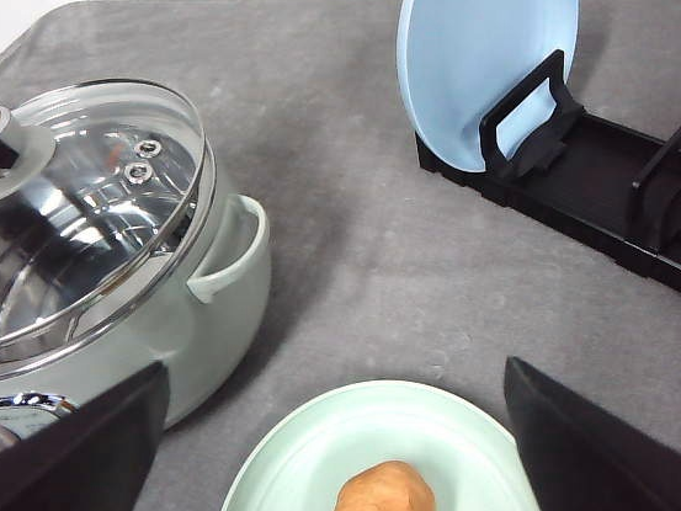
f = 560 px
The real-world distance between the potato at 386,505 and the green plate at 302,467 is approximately 8.6cm.
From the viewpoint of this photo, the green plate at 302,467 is 36.6cm away.
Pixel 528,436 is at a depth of 11.3cm.
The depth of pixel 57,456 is 8.3cm.
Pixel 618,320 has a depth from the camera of 38.9cm.
